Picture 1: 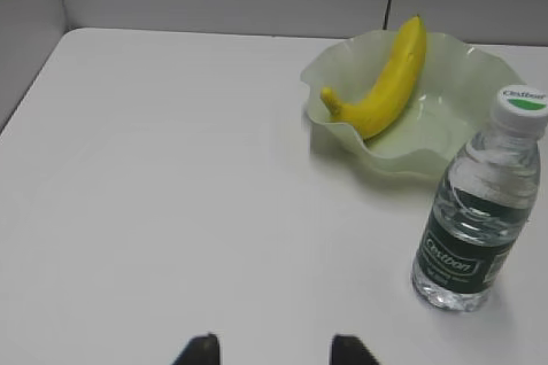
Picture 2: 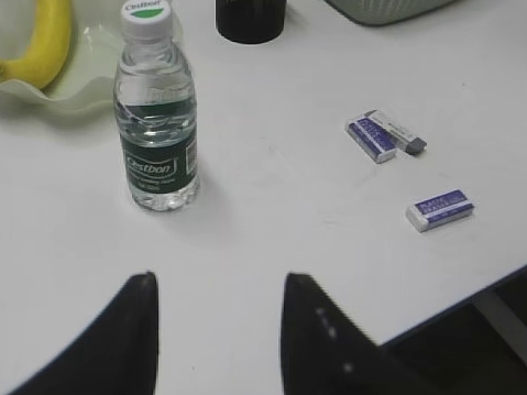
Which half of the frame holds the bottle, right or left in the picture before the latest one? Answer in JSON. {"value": "right"}
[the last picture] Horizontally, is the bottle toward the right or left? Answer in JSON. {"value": "left"}
